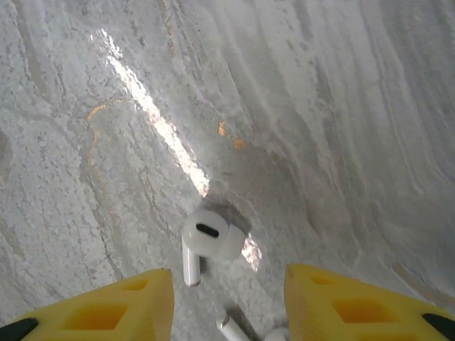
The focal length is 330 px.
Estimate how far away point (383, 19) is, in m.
0.090
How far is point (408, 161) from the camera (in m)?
0.098
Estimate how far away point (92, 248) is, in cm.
14.0
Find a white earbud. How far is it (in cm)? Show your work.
Pixel: (209, 237)
Opposite edges: (187, 217), (214, 258)
Apparent span = √((214 − 187)² + (258 − 217)²) = 49 px
Real span ≈ 1.8 cm
Distance from the camera = focal length × real span / apparent span = 330 × 1.8 / 49 = 12.1 cm
